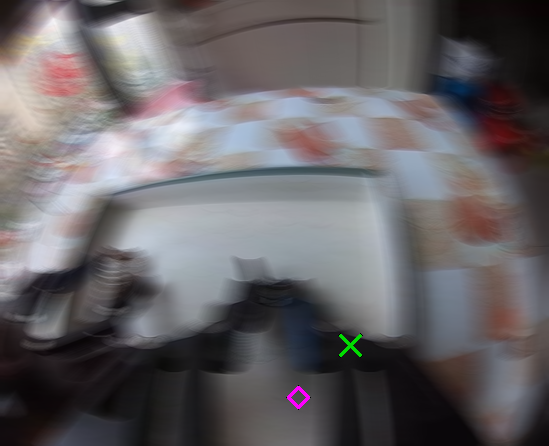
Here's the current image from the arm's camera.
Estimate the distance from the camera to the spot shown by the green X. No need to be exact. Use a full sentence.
The spot shown by the green X lies at roughly 0.06 m from the camera.
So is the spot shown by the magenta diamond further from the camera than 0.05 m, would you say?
Yes.
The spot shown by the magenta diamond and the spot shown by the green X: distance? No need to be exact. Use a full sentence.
Measured in 3D, the distance from the spot shown by the magenta diamond to the spot shown by the green X is 0.07 m.
